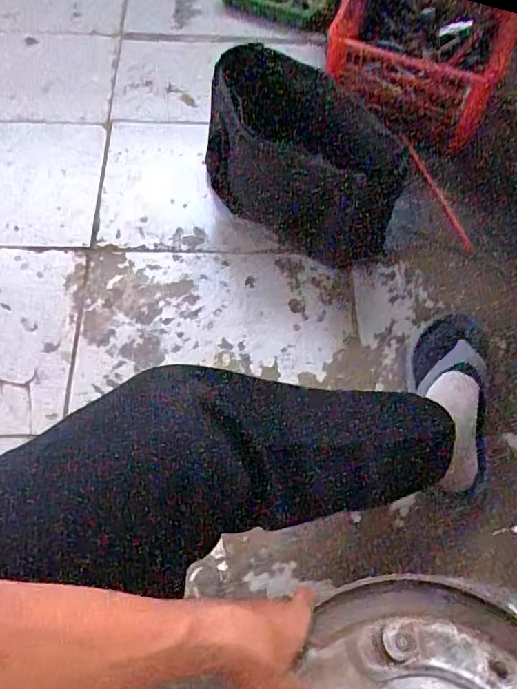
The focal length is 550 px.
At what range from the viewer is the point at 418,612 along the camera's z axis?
47.0cm

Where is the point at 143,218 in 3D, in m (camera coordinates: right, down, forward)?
(-0.181, -0.199, 0.863)

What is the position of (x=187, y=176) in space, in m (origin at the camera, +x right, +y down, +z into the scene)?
(-0.117, -0.278, 0.906)

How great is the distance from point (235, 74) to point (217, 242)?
0.24 m

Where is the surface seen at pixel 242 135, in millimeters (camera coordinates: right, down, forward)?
(-24, -319, 834)

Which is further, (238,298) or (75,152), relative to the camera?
(75,152)

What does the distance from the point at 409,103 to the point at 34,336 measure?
635 millimetres

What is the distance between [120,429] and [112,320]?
45.6 centimetres

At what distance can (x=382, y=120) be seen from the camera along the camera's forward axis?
0.80m

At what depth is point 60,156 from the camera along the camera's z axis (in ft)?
3.06

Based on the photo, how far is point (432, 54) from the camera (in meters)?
0.90

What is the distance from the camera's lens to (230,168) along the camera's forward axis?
2.804 feet

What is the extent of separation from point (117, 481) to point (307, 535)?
0.35 metres

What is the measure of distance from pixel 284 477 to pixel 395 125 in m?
0.59

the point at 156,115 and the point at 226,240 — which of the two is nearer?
the point at 226,240

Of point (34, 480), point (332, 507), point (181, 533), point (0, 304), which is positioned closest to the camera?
point (34, 480)

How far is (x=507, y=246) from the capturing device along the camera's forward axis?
0.76 m

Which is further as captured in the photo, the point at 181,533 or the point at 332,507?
the point at 332,507

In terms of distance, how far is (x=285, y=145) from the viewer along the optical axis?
32.00 inches

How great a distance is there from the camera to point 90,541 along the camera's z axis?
385 mm

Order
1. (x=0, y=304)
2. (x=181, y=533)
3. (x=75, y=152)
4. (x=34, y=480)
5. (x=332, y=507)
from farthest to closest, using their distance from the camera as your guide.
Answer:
(x=75, y=152), (x=0, y=304), (x=332, y=507), (x=181, y=533), (x=34, y=480)

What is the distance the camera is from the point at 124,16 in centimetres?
89.6

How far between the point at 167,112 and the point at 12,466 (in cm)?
78.1
